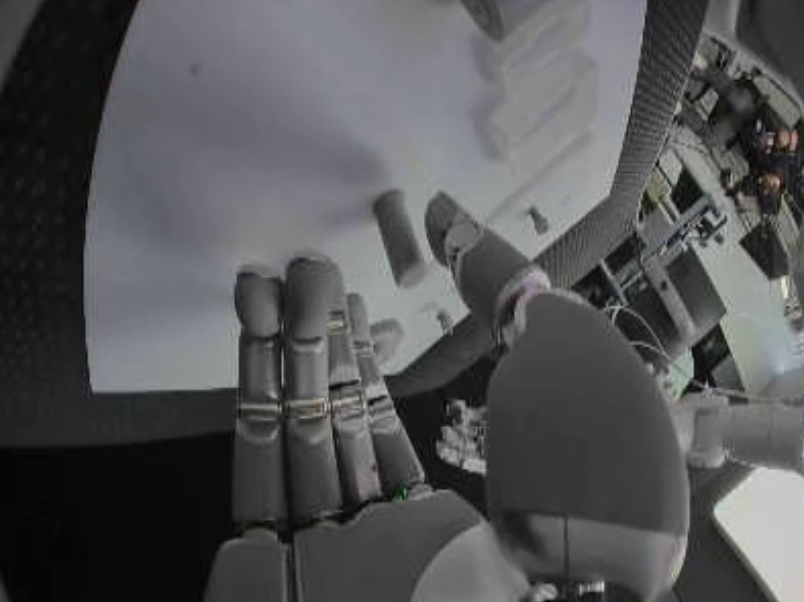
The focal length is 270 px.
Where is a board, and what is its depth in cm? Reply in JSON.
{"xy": [260, 92], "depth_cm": 6.7}
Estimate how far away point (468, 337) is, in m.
0.52
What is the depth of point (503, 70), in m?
0.11
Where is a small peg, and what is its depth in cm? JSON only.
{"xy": [400, 237], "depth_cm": 11.9}
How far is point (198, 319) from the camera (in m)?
0.13
